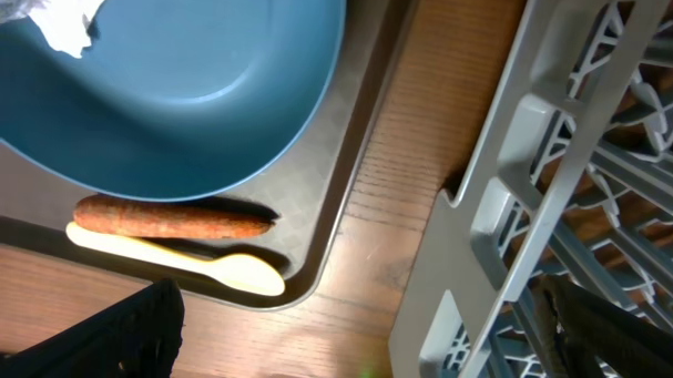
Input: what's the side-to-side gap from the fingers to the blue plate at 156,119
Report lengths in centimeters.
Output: The arm's lateral step to align the jaws with the blue plate at 156,119 is 12.0 centimeters to the left.
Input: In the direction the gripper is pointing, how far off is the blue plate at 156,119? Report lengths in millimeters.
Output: The blue plate at 156,119 lies ahead of the gripper tips, along the gripper axis, by 141 millimeters.
